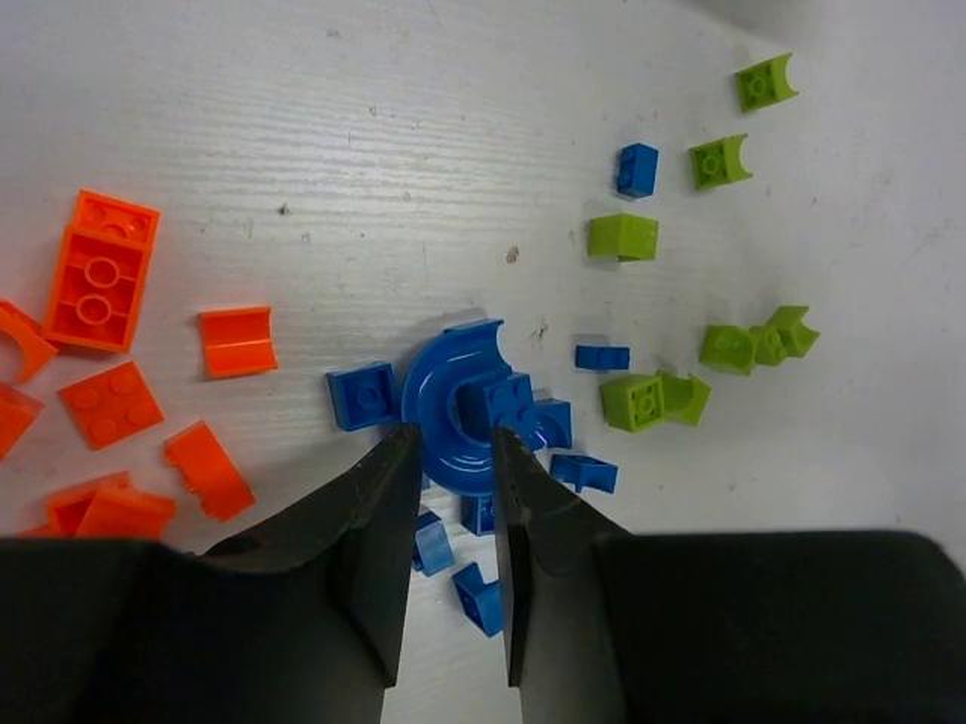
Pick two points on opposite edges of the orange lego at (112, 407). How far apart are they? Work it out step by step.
Actual size ≈ 1.5 cm
Opposite edges: (98, 375), (125, 437)
Size in pixels = sqrt((125 - 98)^2 + (437 - 375)^2) = 68 px
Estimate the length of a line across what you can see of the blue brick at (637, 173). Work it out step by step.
Actual size ≈ 1.7 cm
Opposite edges: (634, 196), (641, 145)
Size in pixels = sqrt((641 - 634)^2 + (196 - 145)^2) = 51 px
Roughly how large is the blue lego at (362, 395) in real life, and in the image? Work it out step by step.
Actual size ≈ 1.8 cm
Opposite edges: (332, 403), (397, 388)
Size in pixels = sqrt((397 - 332)^2 + (403 - 388)^2) = 67 px
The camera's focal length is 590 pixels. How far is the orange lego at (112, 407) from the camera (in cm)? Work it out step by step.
Distance from the camera = focal length * actual size / size in pixels = 590 * 1.5 / 68 = 13.0 cm
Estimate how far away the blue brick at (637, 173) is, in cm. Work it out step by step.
Distance from the camera = focal length * actual size / size in pixels = 590 * 1.7 / 51 = 19.7 cm
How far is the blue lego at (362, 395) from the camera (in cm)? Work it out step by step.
Distance from the camera = focal length * actual size / size in pixels = 590 * 1.8 / 67 = 15.9 cm
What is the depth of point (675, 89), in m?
0.21
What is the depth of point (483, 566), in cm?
19.3
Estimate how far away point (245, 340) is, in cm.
14.7
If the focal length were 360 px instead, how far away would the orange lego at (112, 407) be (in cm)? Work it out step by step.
Distance from the camera = focal length * actual size / size in pixels = 360 * 1.5 / 68 = 7.9 cm
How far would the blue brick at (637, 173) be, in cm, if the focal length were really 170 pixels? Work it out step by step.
Distance from the camera = focal length * actual size / size in pixels = 170 * 1.7 / 51 = 5.7 cm
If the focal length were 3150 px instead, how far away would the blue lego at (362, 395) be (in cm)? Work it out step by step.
Distance from the camera = focal length * actual size / size in pixels = 3150 * 1.8 / 67 = 84.6 cm
